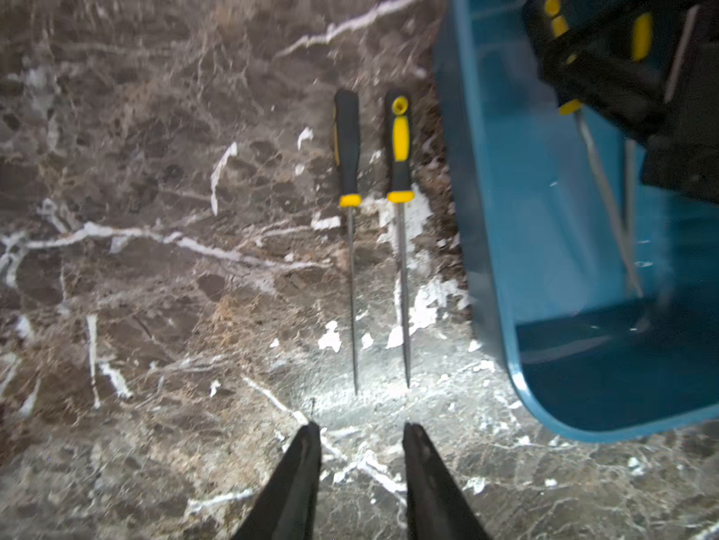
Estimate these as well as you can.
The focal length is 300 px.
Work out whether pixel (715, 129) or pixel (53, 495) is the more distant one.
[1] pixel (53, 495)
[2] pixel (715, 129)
1
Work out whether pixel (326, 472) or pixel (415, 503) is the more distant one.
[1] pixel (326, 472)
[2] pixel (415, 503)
1
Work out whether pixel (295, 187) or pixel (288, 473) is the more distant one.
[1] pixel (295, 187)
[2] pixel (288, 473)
1
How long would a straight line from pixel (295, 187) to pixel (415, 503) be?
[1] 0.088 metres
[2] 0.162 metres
2
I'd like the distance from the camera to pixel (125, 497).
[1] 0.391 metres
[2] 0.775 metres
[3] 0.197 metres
3
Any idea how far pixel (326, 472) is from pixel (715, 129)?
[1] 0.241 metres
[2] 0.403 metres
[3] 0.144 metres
1
